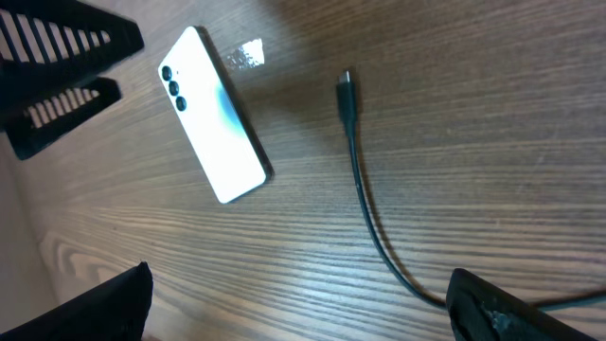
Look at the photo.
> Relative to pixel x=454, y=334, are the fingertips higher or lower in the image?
higher
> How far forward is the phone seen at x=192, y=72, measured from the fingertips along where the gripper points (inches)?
approximately 8.4 inches
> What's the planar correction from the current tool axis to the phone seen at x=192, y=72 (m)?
left 0.098 meters, then up 0.037 meters
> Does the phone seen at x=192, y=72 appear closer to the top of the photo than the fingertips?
yes
